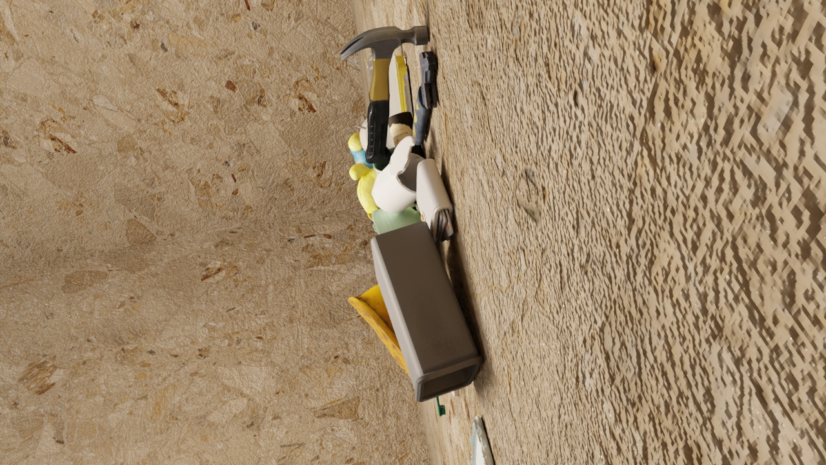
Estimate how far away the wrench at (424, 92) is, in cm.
89.4
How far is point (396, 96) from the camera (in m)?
1.127
